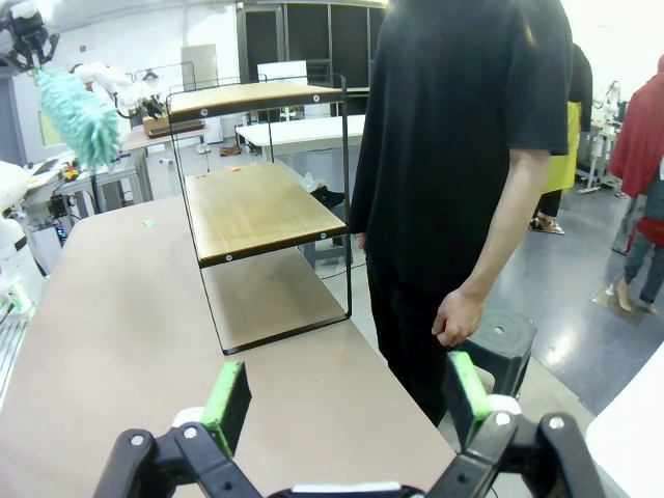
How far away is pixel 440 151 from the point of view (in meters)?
0.560

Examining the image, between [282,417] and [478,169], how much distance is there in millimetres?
455

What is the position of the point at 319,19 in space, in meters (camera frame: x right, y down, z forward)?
(-0.304, -5.196, 6.947)

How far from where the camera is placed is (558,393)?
51.94 inches

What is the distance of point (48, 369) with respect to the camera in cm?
47.0

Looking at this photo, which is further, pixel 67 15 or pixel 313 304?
pixel 67 15

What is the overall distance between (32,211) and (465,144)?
2.846m

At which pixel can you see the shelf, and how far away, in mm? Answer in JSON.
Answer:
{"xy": [260, 213], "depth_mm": 561}

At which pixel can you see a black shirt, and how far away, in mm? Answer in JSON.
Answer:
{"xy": [457, 136], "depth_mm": 533}

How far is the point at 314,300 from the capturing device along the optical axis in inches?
24.99

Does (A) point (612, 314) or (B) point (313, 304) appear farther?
(A) point (612, 314)

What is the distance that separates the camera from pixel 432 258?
0.652 metres

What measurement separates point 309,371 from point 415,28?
56.0 centimetres

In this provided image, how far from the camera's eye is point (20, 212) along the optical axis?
5.928 ft

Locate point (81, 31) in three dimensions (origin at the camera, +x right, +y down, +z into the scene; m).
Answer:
(-4.278, -3.864, 4.448)

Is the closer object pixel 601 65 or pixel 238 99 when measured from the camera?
pixel 238 99

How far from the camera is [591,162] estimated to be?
11.293 ft

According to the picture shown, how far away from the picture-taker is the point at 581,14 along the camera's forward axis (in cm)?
359.5

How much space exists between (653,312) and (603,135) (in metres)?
2.554
